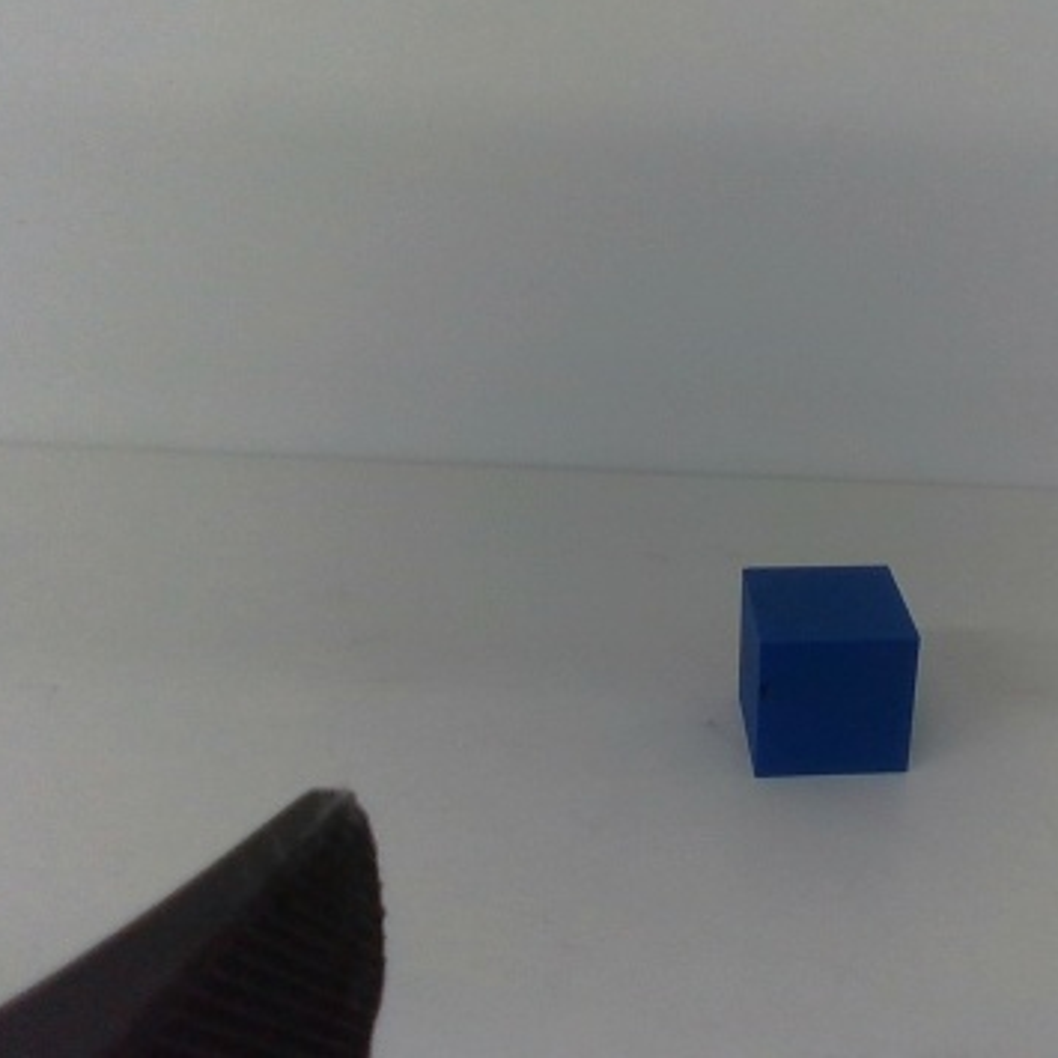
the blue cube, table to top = 5cm
